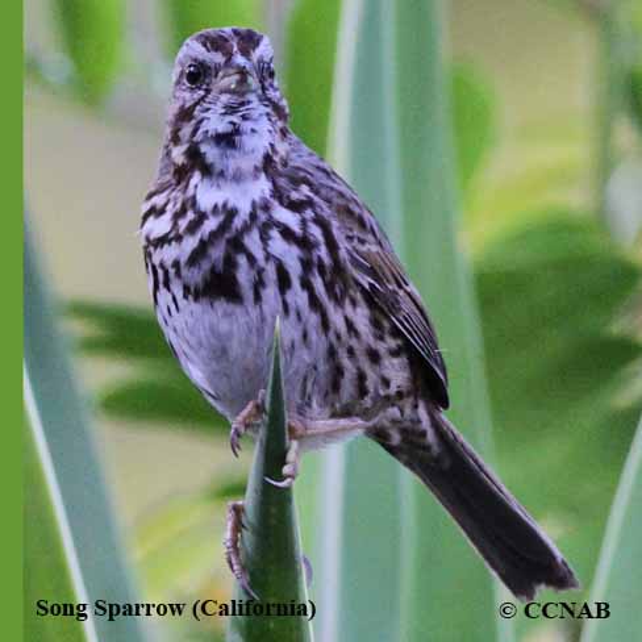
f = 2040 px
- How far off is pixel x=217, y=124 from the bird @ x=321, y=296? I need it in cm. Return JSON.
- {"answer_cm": 4.5}
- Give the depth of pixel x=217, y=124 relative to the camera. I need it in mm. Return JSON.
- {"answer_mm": 436}
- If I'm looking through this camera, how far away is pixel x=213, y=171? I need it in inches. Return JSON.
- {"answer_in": 17.4}
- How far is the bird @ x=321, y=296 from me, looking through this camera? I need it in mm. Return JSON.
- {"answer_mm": 448}
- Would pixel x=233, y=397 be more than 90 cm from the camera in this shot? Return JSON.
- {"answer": false}
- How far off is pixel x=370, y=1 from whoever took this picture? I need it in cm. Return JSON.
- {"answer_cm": 43.8}
